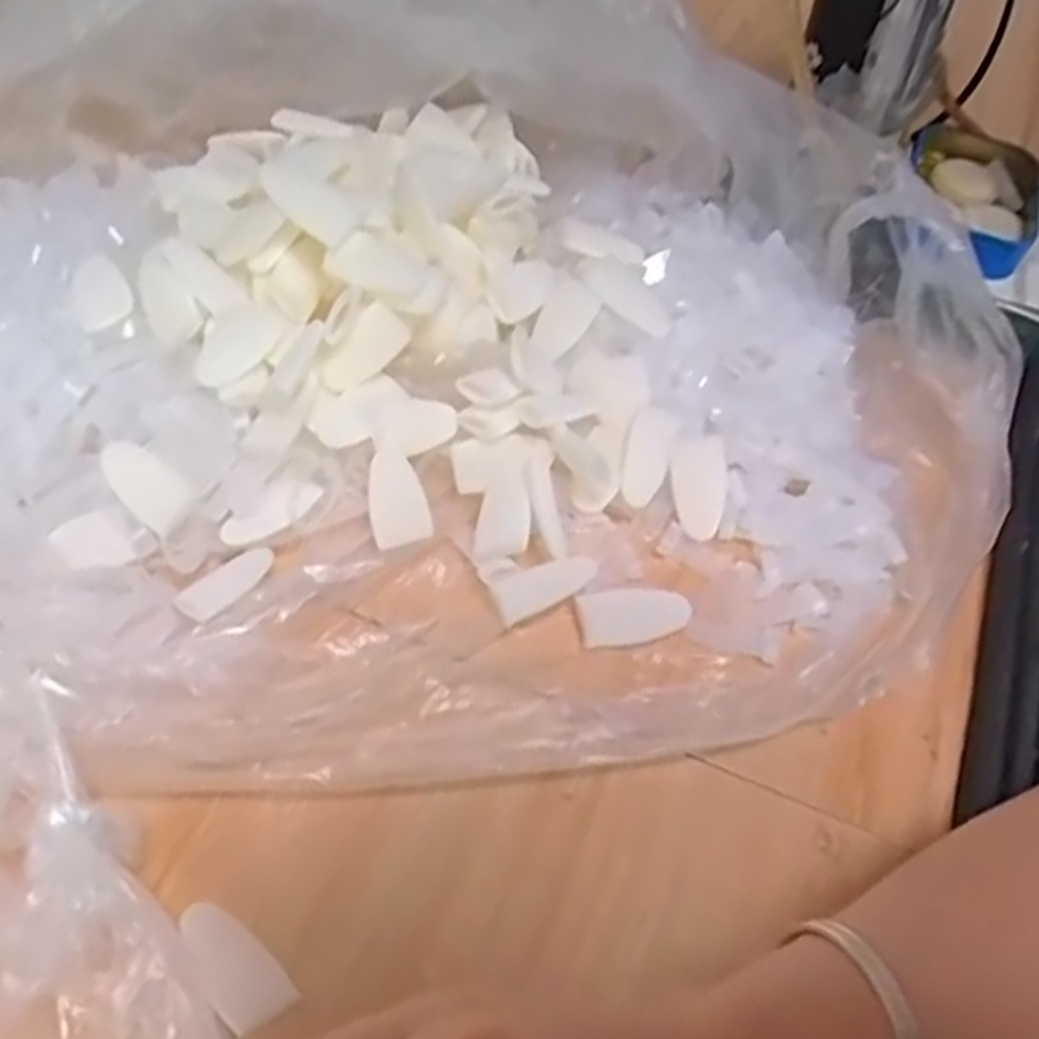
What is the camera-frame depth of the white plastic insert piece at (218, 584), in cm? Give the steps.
Edge pixels: (183, 613), (273, 553)
Real size across the view ≈ 4.2 cm
Apparent size = √((273 − 183)² + (613 − 553)²) = 108 px
Focal length ≈ 980 px
Distance from the camera = focal length × real size ÷ apparent size = 980 × 4.2 ÷ 108 = 38.1 cm
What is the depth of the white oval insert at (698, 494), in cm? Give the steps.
Edge pixels: (695, 436), (704, 541)
Real size across the view ≈ 4.6 cm
Apparent size = √((704 − 695)² + (541 − 436)²) = 105 px
Distance from the camera = focal length × real size ÷ apparent size = 980 × 4.6 ÷ 105 = 42.9 cm
